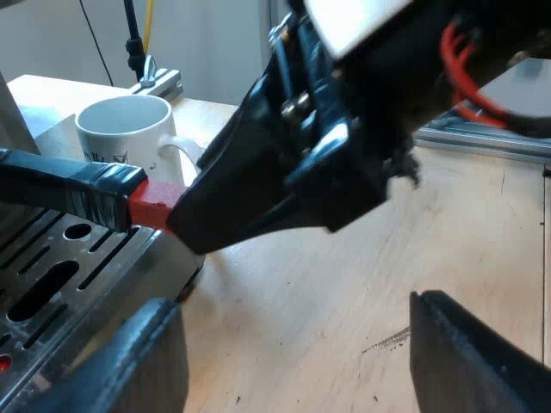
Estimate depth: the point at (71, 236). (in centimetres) 37.5
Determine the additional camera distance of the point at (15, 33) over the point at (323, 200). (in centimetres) 119.8
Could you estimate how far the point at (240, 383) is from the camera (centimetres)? 33.5
